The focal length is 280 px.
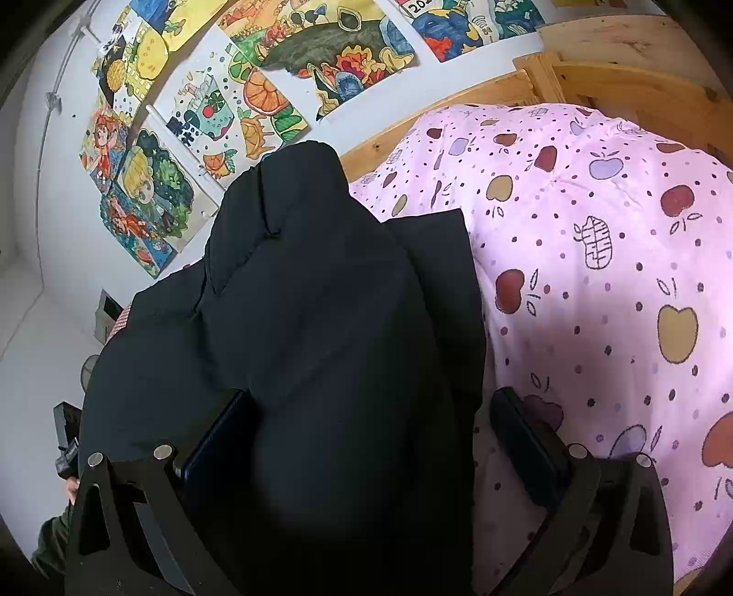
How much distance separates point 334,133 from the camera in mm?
471

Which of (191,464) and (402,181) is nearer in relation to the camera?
(191,464)

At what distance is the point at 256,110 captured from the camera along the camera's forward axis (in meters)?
0.437

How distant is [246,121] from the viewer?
45.4 centimetres

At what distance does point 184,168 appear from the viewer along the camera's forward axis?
53.1 cm

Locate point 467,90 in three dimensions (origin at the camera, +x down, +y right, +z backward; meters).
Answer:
(-0.356, 0.162, -0.336)

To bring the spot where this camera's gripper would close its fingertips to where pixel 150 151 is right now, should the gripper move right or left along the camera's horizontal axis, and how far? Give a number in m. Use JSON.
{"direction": "left", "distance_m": 0.570}

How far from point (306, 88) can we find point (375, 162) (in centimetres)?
21.2

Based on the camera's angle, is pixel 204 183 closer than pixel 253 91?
No

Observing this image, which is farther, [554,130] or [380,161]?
[380,161]

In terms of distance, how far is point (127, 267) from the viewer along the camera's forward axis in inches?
31.87

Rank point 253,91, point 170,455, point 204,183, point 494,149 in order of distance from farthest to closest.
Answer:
point 204,183
point 253,91
point 494,149
point 170,455

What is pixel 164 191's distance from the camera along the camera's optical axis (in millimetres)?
574

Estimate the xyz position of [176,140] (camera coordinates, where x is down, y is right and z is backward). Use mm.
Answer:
(-407, -464, -474)

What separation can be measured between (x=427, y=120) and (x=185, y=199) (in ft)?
2.115

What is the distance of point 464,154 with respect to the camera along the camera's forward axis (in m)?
0.158

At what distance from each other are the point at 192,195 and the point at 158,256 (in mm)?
318

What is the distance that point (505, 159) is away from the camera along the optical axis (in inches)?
5.00

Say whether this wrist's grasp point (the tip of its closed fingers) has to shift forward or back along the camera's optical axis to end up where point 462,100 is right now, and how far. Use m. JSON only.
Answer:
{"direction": "forward", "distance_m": 0.216}

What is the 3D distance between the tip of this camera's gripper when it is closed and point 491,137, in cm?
17.0

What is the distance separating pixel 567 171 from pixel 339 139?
493 mm

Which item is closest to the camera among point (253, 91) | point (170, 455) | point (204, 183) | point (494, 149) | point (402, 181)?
point (170, 455)

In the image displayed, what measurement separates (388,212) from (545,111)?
14.4 centimetres

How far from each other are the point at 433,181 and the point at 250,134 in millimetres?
510

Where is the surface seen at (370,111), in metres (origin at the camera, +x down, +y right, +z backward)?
(-0.368, 0.004, -0.433)

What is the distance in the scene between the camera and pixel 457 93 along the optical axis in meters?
0.346

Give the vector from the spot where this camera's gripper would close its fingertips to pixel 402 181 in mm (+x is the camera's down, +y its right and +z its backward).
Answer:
(-136, 25, -75)
